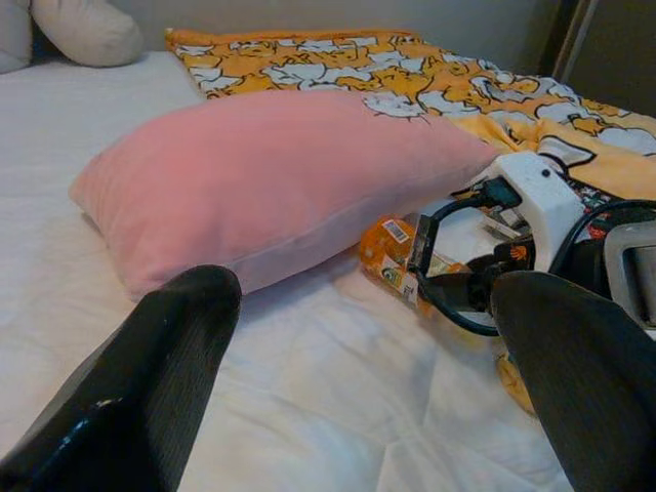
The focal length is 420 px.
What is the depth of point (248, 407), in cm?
29.9
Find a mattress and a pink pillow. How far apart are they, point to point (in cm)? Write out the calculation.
Mattress: pixel (342, 392), depth ≈ 31.4 cm
Pink pillow: pixel (260, 183), depth ≈ 32.9 cm
Difference across the image ≈ 17.0 cm
Depth difference = 32.9 - 31.4 = 1.5 cm
Total distance = sqrt(difference across the image^2 + depth difference^2) = sqrt(17.0^2 + 1.5^2) = 17.1 cm
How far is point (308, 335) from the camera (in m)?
0.350
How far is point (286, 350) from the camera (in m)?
0.338
